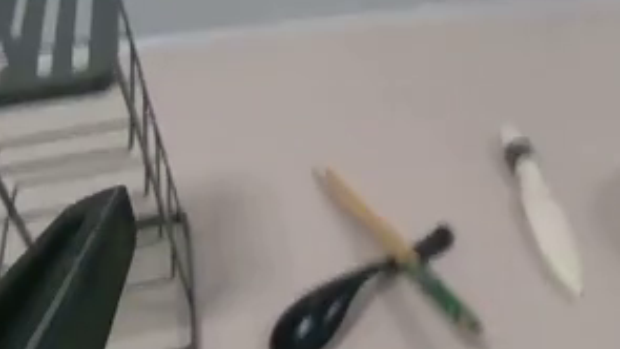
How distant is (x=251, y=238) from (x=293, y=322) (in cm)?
12.2

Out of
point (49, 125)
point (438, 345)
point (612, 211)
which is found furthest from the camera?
point (49, 125)

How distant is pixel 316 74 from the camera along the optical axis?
29.99 inches

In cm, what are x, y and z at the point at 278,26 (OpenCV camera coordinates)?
(-3.8, -18.0, 86.8)

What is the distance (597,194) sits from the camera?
540mm

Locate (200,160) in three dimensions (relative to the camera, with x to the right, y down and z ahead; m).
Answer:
(-0.097, -0.011, 0.623)

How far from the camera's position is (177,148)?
0.65 metres

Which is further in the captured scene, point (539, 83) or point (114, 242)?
point (539, 83)

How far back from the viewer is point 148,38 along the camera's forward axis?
34.12 inches

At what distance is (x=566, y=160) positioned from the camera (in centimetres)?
58.7

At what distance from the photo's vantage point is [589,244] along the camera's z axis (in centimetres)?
48.5

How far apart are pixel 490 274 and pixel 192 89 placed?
16.08 inches

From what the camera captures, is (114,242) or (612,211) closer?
(114,242)

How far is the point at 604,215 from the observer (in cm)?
51.4

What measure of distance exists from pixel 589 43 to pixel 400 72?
0.744ft

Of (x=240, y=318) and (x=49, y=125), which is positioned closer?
(x=240, y=318)

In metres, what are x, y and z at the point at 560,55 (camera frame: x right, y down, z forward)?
(0.279, -0.131, 0.768)

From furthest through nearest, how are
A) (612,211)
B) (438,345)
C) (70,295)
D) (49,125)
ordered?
1. (49,125)
2. (612,211)
3. (438,345)
4. (70,295)

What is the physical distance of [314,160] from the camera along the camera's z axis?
0.61m

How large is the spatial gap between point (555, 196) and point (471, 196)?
0.07 m

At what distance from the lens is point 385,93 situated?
0.71 m

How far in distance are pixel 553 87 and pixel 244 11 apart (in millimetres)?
376

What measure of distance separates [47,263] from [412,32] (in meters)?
0.77
